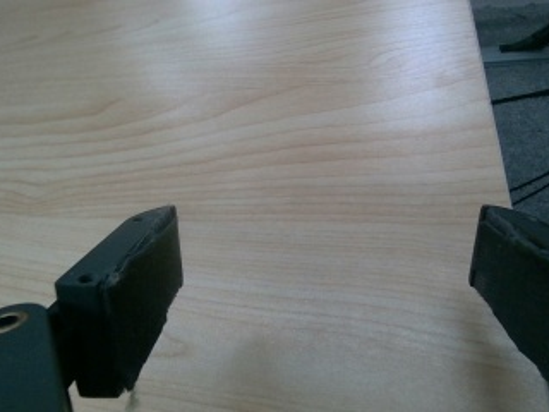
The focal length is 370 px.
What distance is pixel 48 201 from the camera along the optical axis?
0.604 ft

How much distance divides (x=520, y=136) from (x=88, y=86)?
1147mm

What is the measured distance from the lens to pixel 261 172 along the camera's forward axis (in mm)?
162

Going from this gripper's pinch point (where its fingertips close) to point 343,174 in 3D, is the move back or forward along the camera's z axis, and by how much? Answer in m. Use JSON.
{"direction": "forward", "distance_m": 0.039}

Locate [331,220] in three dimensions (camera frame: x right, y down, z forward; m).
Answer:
(0.022, 0.005, 0.138)

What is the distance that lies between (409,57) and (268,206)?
112 mm

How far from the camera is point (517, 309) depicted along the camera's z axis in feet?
0.247

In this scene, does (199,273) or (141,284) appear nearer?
(141,284)

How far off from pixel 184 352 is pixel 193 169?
83 mm

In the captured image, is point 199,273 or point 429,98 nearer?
point 199,273

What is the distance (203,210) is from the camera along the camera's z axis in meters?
0.157

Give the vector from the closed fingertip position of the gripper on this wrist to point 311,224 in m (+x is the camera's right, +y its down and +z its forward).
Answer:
(-0.001, 0.000, 0.028)

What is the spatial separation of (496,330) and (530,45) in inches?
56.27

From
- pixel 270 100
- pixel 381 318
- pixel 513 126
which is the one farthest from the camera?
pixel 513 126

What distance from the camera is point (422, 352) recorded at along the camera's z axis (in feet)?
0.339

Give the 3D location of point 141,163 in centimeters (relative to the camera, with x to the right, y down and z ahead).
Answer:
(-6.4, -2.0, 18.5)

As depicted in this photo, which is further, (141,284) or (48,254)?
(48,254)

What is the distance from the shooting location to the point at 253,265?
0.443ft

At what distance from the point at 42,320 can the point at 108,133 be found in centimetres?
16.6

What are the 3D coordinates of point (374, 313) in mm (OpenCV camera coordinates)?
(31, 33, 114)

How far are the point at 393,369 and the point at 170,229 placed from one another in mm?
72

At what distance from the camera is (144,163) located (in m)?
0.184

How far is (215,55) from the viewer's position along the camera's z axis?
235 millimetres

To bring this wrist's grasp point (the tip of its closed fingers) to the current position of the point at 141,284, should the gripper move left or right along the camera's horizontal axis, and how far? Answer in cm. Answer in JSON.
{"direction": "left", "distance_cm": 4.2}

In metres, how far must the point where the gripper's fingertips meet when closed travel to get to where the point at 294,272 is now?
0.026

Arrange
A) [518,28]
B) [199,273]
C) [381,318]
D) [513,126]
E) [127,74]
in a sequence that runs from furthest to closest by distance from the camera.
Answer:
[518,28]
[513,126]
[127,74]
[199,273]
[381,318]

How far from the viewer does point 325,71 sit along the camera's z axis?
0.645 feet
